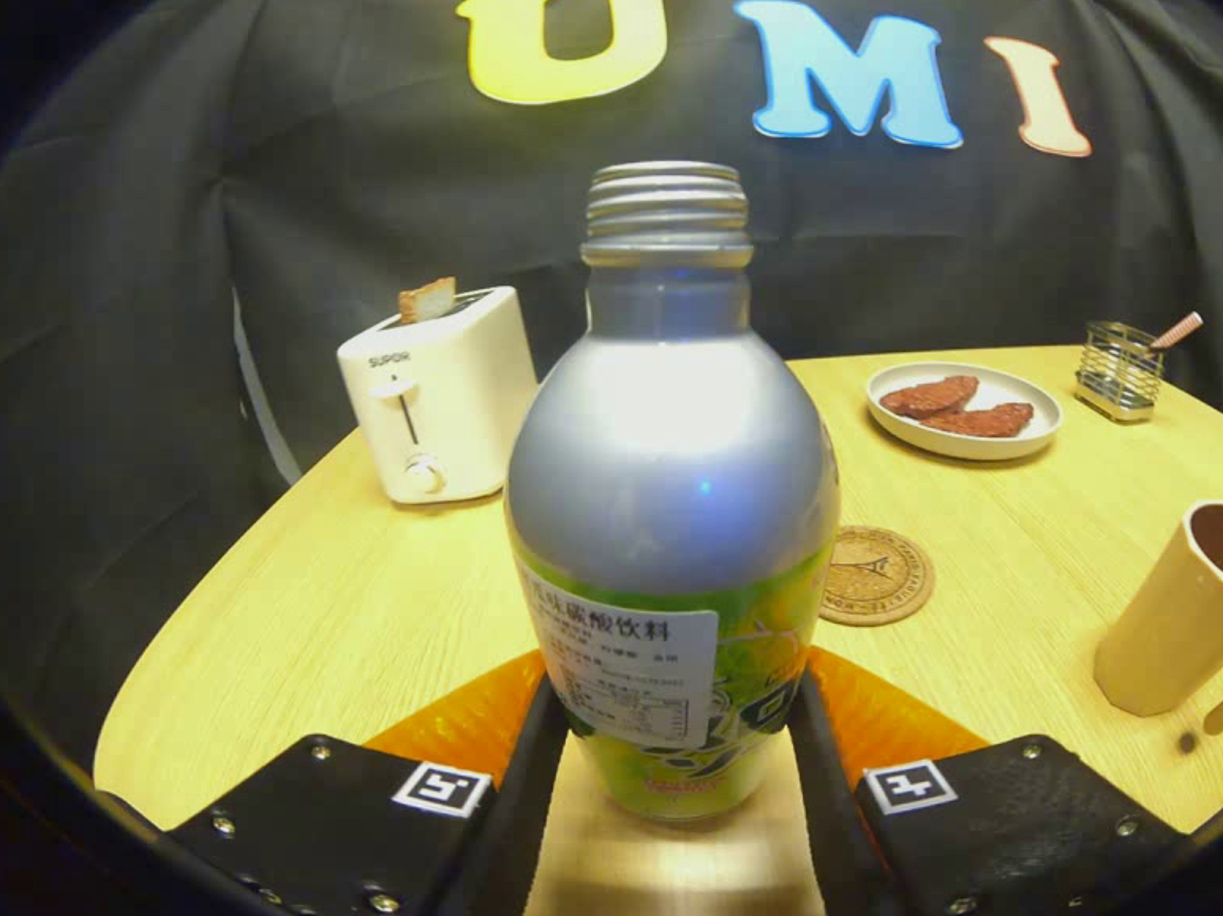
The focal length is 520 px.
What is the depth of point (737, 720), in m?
0.095
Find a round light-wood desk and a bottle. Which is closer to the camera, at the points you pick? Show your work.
Round light-wood desk: at (318, 632), depth ≈ 26.4 cm
Bottle: at (673, 490), depth ≈ 7.2 cm
Compare the depths: 7.2 < 26.4
Closer: bottle
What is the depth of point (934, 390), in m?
0.489
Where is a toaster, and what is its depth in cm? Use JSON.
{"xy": [440, 395], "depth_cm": 34.5}
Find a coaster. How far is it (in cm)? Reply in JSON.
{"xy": [874, 575], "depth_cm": 27.7}
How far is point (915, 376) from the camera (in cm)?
53.2
